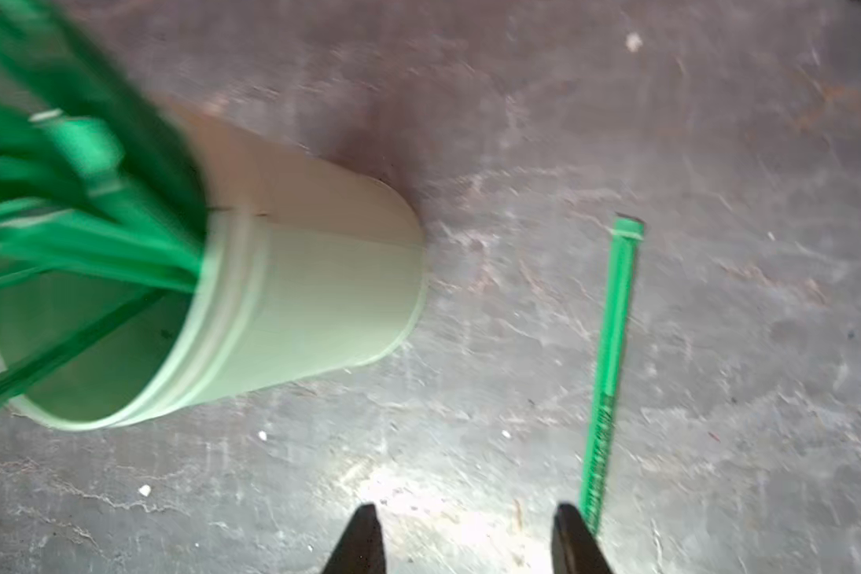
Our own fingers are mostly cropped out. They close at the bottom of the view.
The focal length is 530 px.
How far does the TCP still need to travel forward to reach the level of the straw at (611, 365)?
~14.6cm
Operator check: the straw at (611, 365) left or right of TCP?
Right
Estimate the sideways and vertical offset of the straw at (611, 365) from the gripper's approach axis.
6.7cm right, then 8.0cm down
